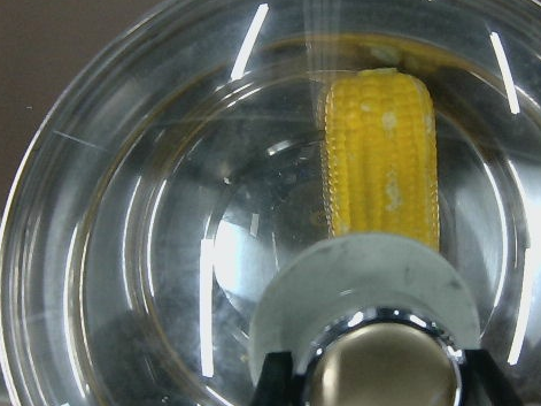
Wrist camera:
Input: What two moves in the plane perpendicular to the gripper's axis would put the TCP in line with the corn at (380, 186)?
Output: right: 0.6 cm and up: 4.9 cm
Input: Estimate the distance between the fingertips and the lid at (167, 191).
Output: 12.2 cm
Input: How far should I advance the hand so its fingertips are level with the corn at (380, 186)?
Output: 8.0 cm
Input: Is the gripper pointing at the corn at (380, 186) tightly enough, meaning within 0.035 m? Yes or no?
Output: no
